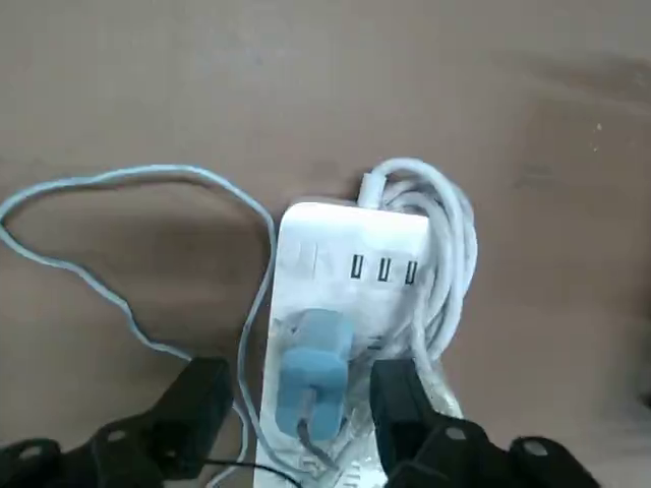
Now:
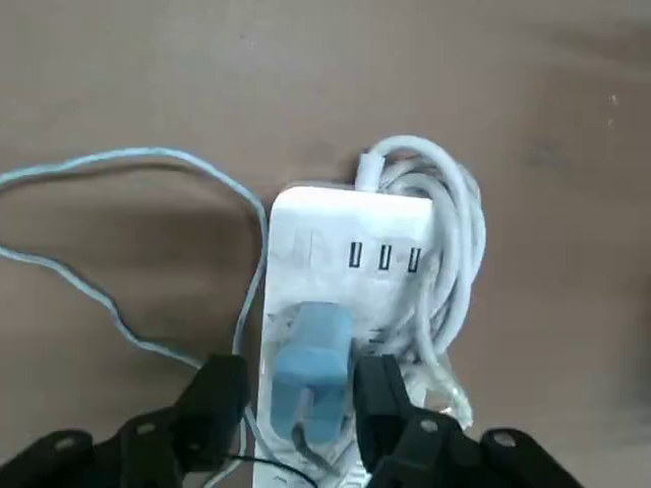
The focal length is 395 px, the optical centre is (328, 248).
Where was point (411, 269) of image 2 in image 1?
[408, 281]
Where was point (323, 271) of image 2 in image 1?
[327, 281]
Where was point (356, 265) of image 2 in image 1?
[357, 276]
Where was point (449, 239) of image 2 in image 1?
[443, 254]
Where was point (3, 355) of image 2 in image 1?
[25, 352]
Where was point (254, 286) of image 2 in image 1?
[261, 293]
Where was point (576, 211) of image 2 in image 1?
[564, 230]
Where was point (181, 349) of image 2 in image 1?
[190, 351]
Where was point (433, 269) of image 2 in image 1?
[429, 282]
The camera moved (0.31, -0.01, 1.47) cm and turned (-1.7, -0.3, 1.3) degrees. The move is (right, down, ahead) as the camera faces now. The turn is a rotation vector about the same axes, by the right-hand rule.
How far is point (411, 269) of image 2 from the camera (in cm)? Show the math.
Same point in image 1: (408, 281)
Lens distortion: small
Without the rotation = (408, 281) rotated by (1.7, 0.3, -1.3) degrees = (411, 267)
Parallax in y = 267 - 269 = -2 px, too small to triangulate
Depth ≈ 18.2 cm
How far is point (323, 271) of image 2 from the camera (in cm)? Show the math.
Same point in image 1: (327, 281)
Lens distortion: small
Without the rotation = (327, 281) rotated by (1.7, 0.3, -1.3) degrees = (330, 269)
Parallax in x = 330 - 323 = 7 px, too small to triangulate
Depth ≈ 18.3 cm
